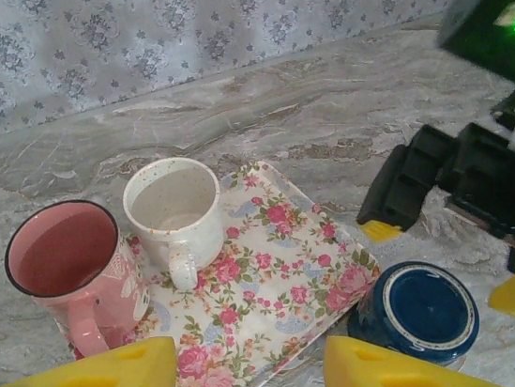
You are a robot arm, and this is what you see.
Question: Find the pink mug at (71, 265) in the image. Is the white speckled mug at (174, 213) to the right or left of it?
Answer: Right.

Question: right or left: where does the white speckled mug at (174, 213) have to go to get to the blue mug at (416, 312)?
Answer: Right.

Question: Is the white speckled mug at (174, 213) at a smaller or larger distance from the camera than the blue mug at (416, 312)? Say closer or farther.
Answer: Farther.

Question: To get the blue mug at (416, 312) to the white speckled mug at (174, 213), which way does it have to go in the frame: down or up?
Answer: Up.

